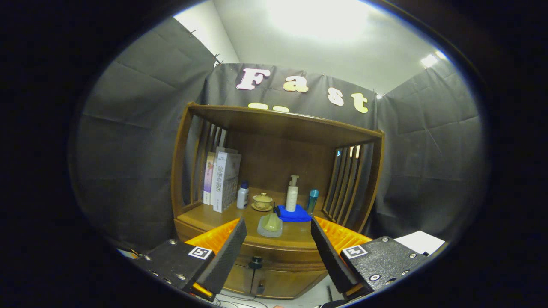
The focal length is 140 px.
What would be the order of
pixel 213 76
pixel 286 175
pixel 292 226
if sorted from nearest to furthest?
1. pixel 292 226
2. pixel 286 175
3. pixel 213 76

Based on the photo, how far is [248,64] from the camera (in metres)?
1.01

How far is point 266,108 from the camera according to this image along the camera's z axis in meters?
0.99

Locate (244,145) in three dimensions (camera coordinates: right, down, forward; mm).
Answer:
(-156, -78, 644)

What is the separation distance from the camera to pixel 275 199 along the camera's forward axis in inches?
25.14

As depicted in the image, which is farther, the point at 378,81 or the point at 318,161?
the point at 378,81

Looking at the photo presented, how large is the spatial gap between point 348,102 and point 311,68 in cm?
91.9

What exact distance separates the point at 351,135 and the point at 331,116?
758 mm

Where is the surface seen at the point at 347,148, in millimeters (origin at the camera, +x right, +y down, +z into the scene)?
(280, -50, 512)

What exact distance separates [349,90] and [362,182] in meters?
0.97

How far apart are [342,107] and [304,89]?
1.221 ft

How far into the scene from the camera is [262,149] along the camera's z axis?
2.114 ft

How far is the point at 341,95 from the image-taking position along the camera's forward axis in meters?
1.05

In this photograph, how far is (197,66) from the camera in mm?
785

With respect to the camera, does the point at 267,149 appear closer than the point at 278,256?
No

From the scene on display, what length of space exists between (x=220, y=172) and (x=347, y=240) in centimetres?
43.1

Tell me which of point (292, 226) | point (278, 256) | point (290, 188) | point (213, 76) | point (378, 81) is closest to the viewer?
point (278, 256)

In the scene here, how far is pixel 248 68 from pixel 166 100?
31.06 inches

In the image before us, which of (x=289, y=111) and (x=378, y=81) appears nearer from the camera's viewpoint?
(x=289, y=111)

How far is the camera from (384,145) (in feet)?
0.96

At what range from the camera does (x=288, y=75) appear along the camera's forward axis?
3.391ft

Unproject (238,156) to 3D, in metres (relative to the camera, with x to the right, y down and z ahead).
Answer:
(-0.160, -0.013, 0.559)

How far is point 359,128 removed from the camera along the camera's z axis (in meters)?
0.31
